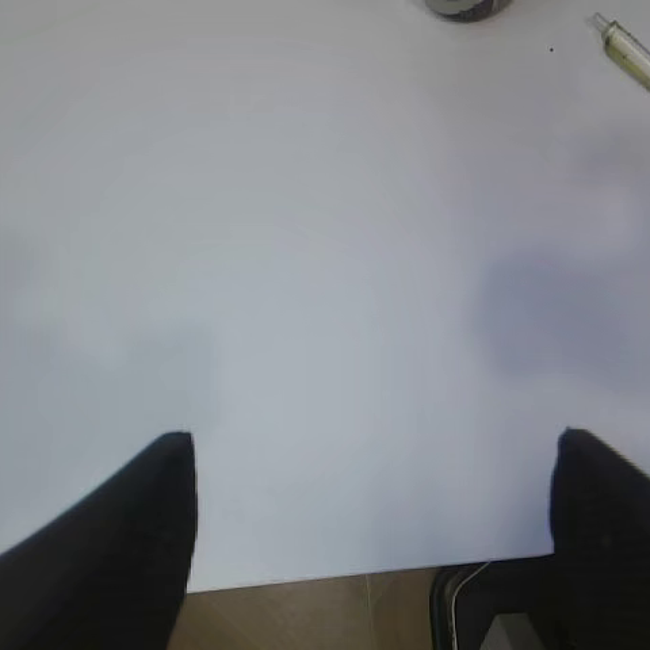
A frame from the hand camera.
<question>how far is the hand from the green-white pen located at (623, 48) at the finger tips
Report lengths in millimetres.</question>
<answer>347 millimetres from the fingertips.</answer>
